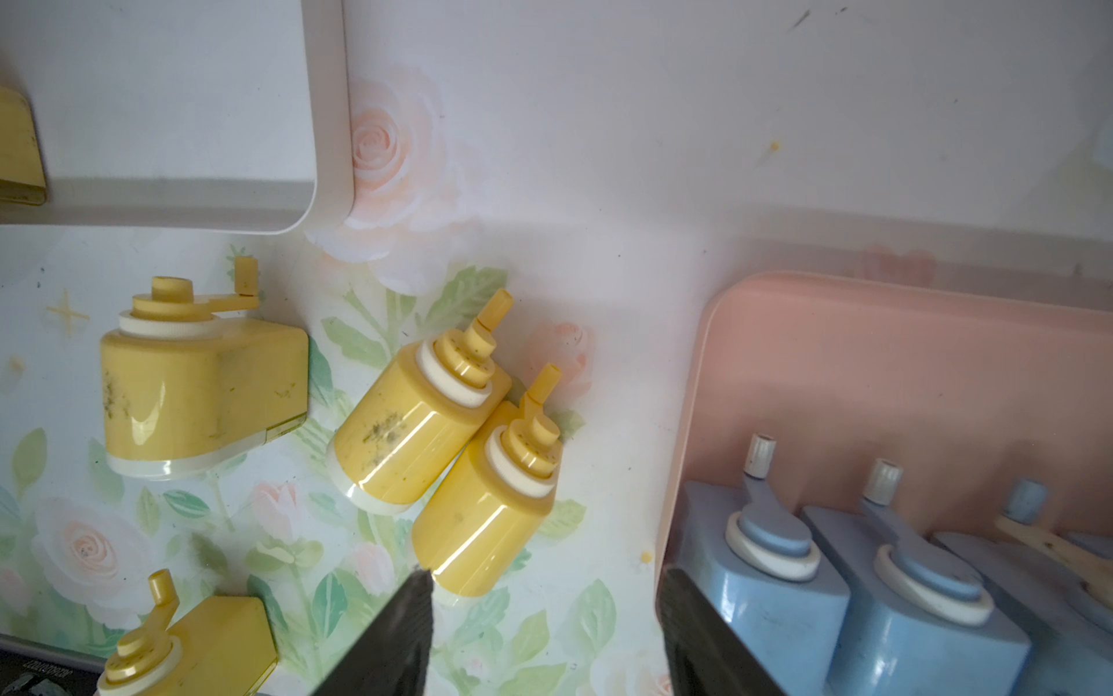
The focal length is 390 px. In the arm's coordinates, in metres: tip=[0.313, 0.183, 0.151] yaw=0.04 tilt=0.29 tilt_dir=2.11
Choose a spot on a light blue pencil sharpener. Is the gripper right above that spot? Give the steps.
Light blue pencil sharpener: at (759, 569)
Spot straight below the gripper: (582, 402)
Offset right in the image ≈ 0.076 m
Offset up in the image ≈ -0.039 m
Image right, in the arm's axes = (cos(yaw), sin(yaw)) = (cos(0.04), sin(0.04)) = (0.999, 0.040)
Image up, in the arm's axes = (-sin(yaw), cos(yaw)) = (-0.040, 0.999)
Move = offset right * image right + offset up * image up = 0.076 * (0.999, 0.040) + (-0.039) * (-0.040, 0.999) = (0.077, -0.036) m
Target = tip + move = (0.313, 0.183) + (0.077, -0.036) = (0.390, 0.147) m
Length of the move = sqrt(0.077^2 + (-0.036)^2) = 0.085 m
Lined up (within 0.02 m)? 0.085 >= 0.02, so no
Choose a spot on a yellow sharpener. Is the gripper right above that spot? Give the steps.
Yellow sharpener: at (203, 378)
Spot straight below the gripper: (582, 402)
Offset right in the image ≈ -0.172 m
Offset up in the image ≈ 0.023 m
Image right, in the arm's axes = (cos(yaw), sin(yaw)) = (cos(0.04), sin(0.04)) = (0.999, 0.040)
Image up, in the arm's axes = (-sin(yaw), cos(yaw)) = (-0.040, 0.999)
Move = offset right * image right + offset up * image up = -0.172 * (0.999, 0.040) + 0.023 * (-0.040, 0.999) = (-0.173, 0.016) m
Target = tip + move = (0.313, 0.183) + (-0.173, 0.016) = (0.140, 0.199) m
Length of the move = sqrt((-0.173)^2 + 0.016^2) = 0.174 m
Lined up (within 0.02 m)? 0.174 >= 0.02, so no
